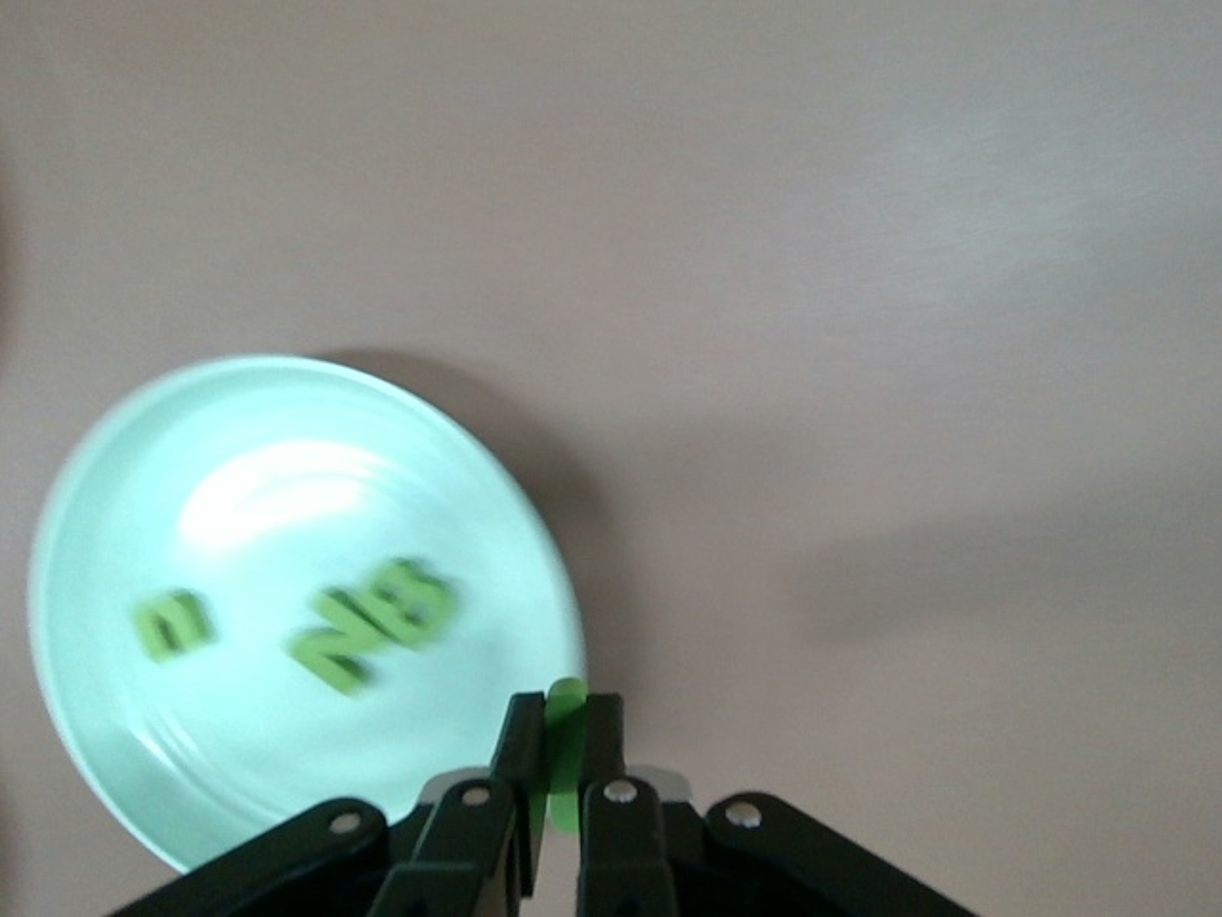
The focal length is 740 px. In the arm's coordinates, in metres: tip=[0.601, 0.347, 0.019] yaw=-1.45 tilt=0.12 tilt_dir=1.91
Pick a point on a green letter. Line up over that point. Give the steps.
Green letter: at (564, 702)
Going straight down, the gripper lands at: (587, 672)
Gap right in the picture ≈ 0.002 m
Gap up in the picture ≈ 0.013 m (measured parallel to the ground, though from here the point appears below the landing spot)
Picture right, in the arm's axes = (cos(yaw), sin(yaw)) = (cos(-1.45), sin(-1.45)) = (0.121, -0.993)
Picture up, in the arm's axes = (-sin(yaw), cos(yaw)) = (0.993, 0.121)
Move = gap right * picture right + gap up * picture up = 0.002 * (0.121, -0.993) + 0.013 * (0.993, 0.121) = (0.013, 0.000) m
New position = tip + move = (0.601, 0.347) + (0.013, 0.000) = (0.614, 0.347) m
Distance to move = sqrt(0.013^2 + 0.000^2) = 0.013 m
Lined up to begin with (within 0.02 m)? 0.013 < 0.02, so yes
